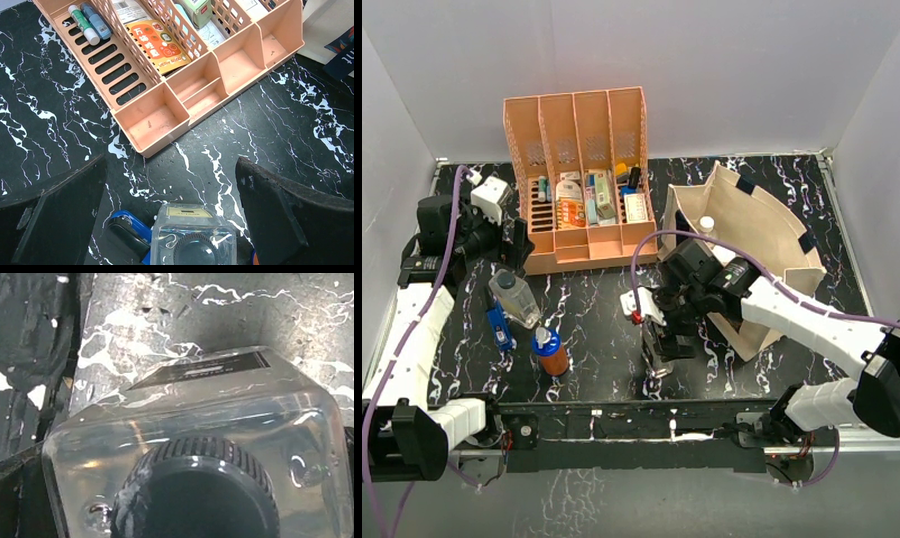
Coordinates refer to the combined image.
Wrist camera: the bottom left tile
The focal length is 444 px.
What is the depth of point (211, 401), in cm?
11.2
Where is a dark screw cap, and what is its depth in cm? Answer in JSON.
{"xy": [197, 528], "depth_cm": 8.8}
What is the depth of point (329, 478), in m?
0.107
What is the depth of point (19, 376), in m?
0.267
